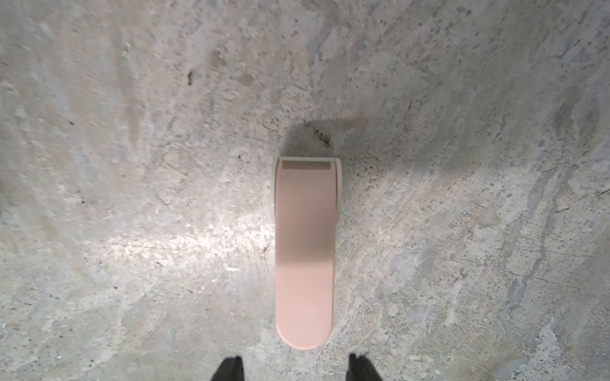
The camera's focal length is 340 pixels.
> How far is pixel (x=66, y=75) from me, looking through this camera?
5.4in
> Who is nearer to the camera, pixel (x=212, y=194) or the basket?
I don't see the basket anywhere in the frame.
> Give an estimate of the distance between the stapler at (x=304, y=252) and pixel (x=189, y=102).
3.0in
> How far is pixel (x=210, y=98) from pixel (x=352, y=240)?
3.5in
